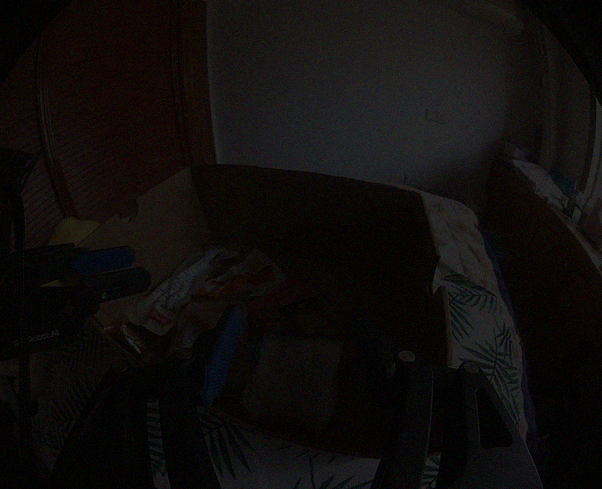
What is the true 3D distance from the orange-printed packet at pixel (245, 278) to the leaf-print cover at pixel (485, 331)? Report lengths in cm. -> 31.4
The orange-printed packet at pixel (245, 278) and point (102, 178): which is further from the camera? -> point (102, 178)
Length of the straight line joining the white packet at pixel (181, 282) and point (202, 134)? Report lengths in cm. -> 200.6
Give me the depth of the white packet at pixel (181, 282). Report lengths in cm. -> 24.9
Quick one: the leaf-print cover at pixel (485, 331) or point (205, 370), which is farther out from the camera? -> leaf-print cover at pixel (485, 331)
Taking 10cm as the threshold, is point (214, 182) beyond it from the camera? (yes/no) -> yes
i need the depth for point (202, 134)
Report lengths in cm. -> 179.2
